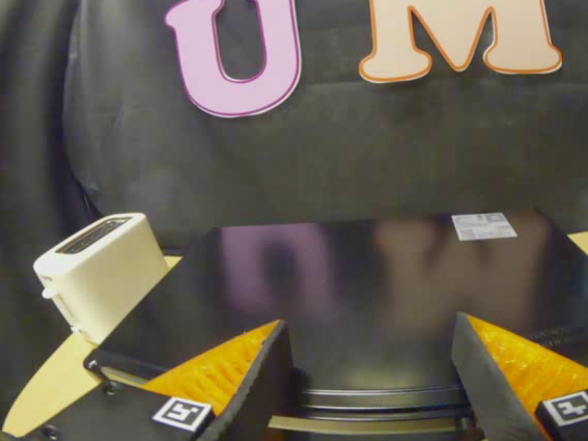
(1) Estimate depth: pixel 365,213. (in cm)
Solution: About 61.8 centimeters from the camera.
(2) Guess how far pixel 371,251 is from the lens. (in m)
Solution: Roughly 0.259 meters from the viewpoint.
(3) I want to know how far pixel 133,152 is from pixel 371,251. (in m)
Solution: About 0.640 meters, straight-line.
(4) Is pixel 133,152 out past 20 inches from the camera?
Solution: yes
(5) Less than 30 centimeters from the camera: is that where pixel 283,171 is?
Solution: no
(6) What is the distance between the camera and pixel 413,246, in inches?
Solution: I'd estimate 10.0 inches.
